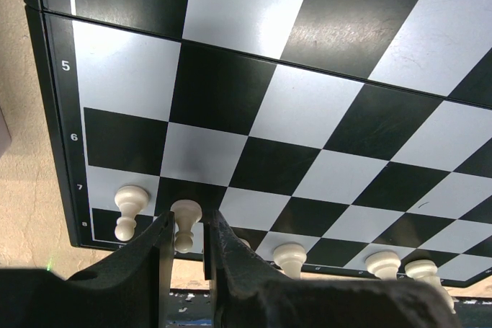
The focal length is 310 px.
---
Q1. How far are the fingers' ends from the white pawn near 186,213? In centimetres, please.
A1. Right now, the white pawn near 186,213 is 0.4 cm from the gripper tips.

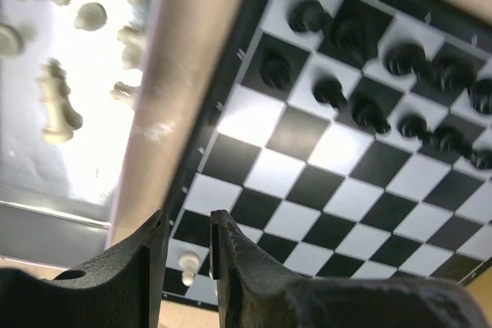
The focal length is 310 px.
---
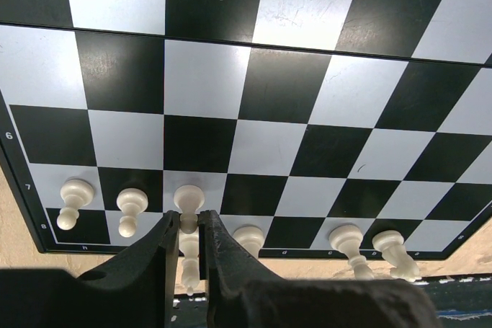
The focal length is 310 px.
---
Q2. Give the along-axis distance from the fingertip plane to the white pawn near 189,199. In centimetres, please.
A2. Ignoring sideways offset, the white pawn near 189,199 is ahead of the fingertips along the gripper's axis by 1.1 cm.

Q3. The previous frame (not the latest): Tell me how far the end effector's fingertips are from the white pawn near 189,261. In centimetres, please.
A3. The white pawn near 189,261 sits 10.7 cm from the gripper's fingertips.

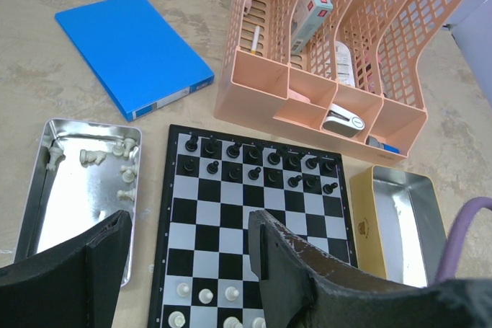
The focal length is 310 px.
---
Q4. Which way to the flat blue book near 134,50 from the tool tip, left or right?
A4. From the hand's current position, the flat blue book near 134,50 is to the left.

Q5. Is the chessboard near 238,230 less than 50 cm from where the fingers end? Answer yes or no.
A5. yes

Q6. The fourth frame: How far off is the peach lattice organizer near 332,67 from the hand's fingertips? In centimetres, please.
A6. The peach lattice organizer near 332,67 sits 43.6 cm from the gripper's fingertips.

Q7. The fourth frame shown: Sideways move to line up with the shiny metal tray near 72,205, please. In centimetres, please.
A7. The off-center distance of the shiny metal tray near 72,205 from the gripper centerline is 15.9 cm to the left.

